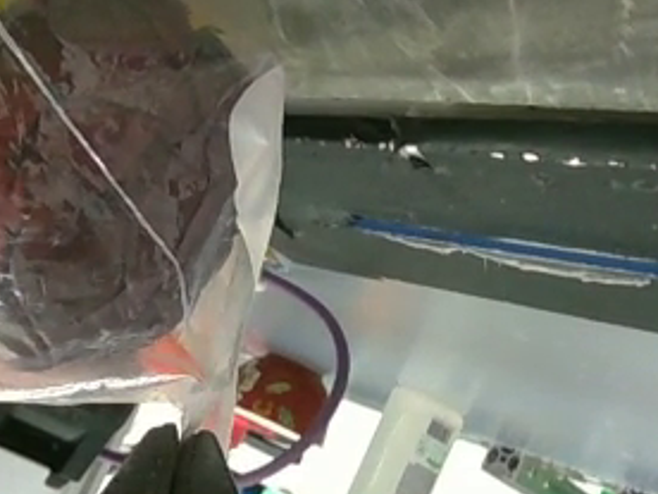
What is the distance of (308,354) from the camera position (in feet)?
2.632

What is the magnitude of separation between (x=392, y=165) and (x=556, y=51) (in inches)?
4.33

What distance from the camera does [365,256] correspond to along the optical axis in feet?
1.429

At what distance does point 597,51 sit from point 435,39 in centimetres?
4.2

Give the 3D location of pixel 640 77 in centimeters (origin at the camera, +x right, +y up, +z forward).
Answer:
(6.9, 3.7, 22.3)

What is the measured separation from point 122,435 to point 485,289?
0.658 feet

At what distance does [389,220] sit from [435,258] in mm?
26

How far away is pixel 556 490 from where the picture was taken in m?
0.826

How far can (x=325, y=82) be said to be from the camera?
29.6 centimetres

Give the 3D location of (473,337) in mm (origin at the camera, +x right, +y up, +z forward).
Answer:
(73, -48, 495)

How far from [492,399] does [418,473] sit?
0.409 feet

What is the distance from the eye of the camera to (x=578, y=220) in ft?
1.007

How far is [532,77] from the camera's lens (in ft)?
0.795

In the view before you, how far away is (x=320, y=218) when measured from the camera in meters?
0.413

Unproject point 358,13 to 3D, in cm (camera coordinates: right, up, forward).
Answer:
(0.7, 5.9, 24.8)

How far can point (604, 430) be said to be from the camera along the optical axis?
22.34 inches

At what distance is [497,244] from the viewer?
1.148 ft
